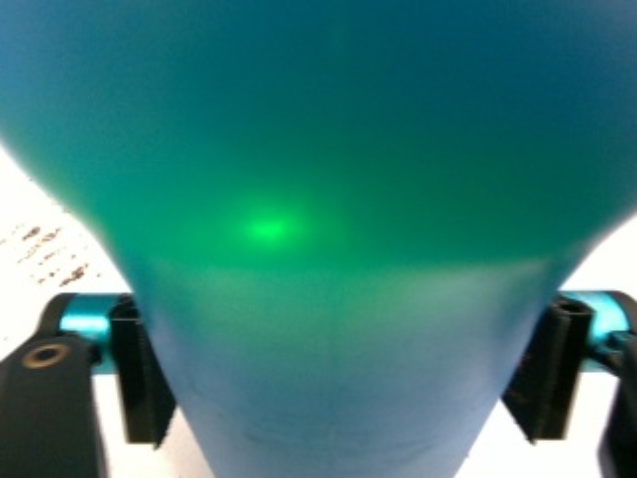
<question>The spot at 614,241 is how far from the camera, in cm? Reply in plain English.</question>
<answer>The distance between the lens and the spot at 614,241 is 21.9 centimetres.</answer>
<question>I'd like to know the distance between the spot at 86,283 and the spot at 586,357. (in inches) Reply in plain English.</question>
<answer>Measured point to point, the spot at 86,283 and the spot at 586,357 are 7.9 inches apart.</answer>
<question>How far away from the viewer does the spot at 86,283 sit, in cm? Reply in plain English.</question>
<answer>Measured from the camera, the spot at 86,283 is 20.1 centimetres away.</answer>
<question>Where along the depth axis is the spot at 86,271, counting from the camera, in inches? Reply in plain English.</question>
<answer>The z-distance from the camera to the spot at 86,271 is 8.1 inches.</answer>
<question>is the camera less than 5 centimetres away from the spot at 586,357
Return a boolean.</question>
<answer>False</answer>
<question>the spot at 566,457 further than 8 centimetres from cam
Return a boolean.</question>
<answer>True</answer>
